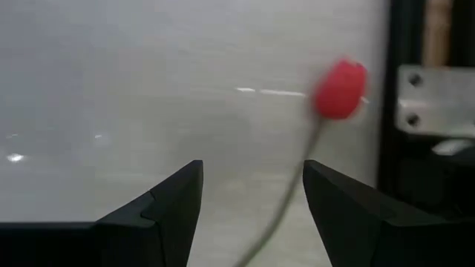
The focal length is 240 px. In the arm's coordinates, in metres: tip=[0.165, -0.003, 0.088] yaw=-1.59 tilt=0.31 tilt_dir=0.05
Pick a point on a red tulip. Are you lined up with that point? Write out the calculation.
Red tulip: at (341, 89)
Where the gripper would land: (251, 146)
Offset right in the image ≈ 0.067 m
Offset up in the image ≈ 0.046 m
Image right, in the arm's axes = (cos(yaw), sin(yaw)) = (cos(-1.59), sin(-1.59)) = (-0.019, -1.000)
Image up, in the arm's axes = (-sin(yaw), cos(yaw)) = (1.000, -0.019)
Move = offset right · image right + offset up · image up = 0.067 · (-0.019, -1.000) + 0.046 · (1.000, -0.019) = (0.045, -0.068) m
New position = tip + move = (0.165, -0.003) + (0.045, -0.068) = (0.210, -0.071) m
Distance to move = √(0.045² + (-0.068)²) = 0.082 m
Lined up (within 0.02 m)? 0.082 ≥ 0.02, so no
